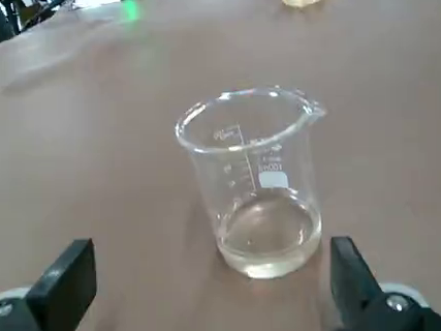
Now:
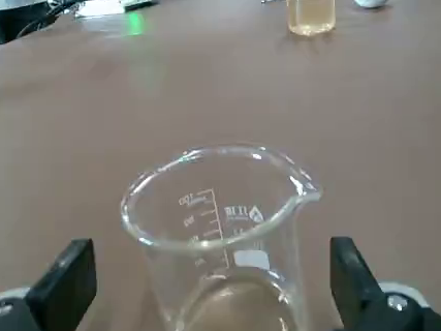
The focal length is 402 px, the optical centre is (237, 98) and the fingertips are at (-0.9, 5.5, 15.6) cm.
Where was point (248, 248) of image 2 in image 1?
[270, 169]
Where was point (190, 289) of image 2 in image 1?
[228, 202]
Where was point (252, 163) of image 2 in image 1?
[270, 100]
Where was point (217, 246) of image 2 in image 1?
[249, 149]
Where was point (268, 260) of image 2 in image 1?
[286, 179]
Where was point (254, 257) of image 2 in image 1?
[275, 177]
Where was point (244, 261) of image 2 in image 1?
[267, 182]
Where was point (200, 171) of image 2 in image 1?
[230, 109]
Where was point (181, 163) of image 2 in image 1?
[216, 103]
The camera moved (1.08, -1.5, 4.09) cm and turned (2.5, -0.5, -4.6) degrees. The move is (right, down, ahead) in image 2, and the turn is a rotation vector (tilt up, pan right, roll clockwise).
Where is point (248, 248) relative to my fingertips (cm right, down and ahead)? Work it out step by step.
Same point in image 1: (270, 169)
Lens distortion: small
Without the rotation = (270, 169) rotated by (-2.5, 0.5, 4.6) degrees = (267, 190)
Shift in y = 190 - 248 = -58 px
Pixels from centre = 190 - 98 = 92 px
Depth = (focal length · move down - pixels from centre · move ahead) / shift = (402 · (-1.5) - 92 · 4.09) / (-58) = (-603 - 376.28) / (-58) = -979.28 / (-58) = 16.9 cm
Right of the camera = (x - centre x) · depth / focal length = (248 - 237) · 16.9 / 402 = 0.5 cm
Down from the camera = (y - centre y) · depth / focal length = (248 - 98) · 16.9 / 402 = 6.3 cm
From the fingertips = (right, down, depth) - fingertips = (0.5, 6.3, 16.9) - (-0.9, 5.5, 15.6) = (1.4, 0.8, 1.3) cm
If I closed now, would that point be between the fingertips? maybe
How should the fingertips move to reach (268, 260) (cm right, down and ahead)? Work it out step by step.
Same point in image 1: (286, 179)
Lens distortion: small
Without the rotation = (286, 179) rotated by (-2.5, 0.5, 4.6) degrees = (283, 201)
Shift in y = 201 - 260 = -59 px
Pixels from centre = 201 - 98 = 103 px
Depth = (focal length · move down - pixels from centre · move ahead) / shift = (402 · (-1.5) - 103 · 4.09) / (-59) = (-603 - 421.27) / (-59) = -1024.27 / (-59) = 17.4 cm
Right of the camera = (x - centre x) · depth / focal length = (268 - 237) · 17.4 / 402 = 1.3 cm
Down from the camera = (y - centre y) · depth / focal length = (260 - 98) · 17.4 / 402 = 7.0 cm
From the fingertips = (right, down, depth) - fingertips = (1.3, 7.0, 17.4) - (-0.9, 5.5, 15.6) = (2.2, 1.5, 1.8) cm
If I closed now, would that point be between the fingertips? no
